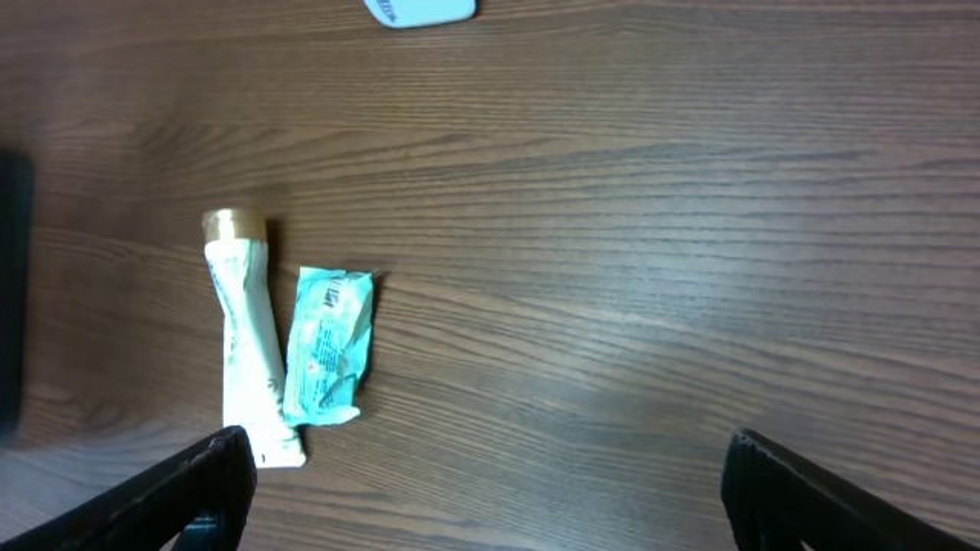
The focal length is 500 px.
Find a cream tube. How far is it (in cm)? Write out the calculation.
Position in the image: (236, 247)
Endpoints: (224, 210), (269, 466)
Apparent span = √((269 - 224)² + (466 - 210)²) = 260 px
True span ≈ 20.5 cm
Distance = focal length × true span / apparent span = 500 × 20.5 / 260 = 39.4 cm
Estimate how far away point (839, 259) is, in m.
0.301
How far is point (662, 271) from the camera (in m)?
0.333
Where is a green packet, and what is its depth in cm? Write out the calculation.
Position in the image: (334, 291)
Endpoints: (320, 424), (336, 269)
Apparent span = √((336 - 320)² + (424 - 269)²) = 156 px
True span ≈ 11.8 cm
Distance = focal length × true span / apparent span = 500 × 11.8 / 156 = 37.8 cm
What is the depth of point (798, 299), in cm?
30.6
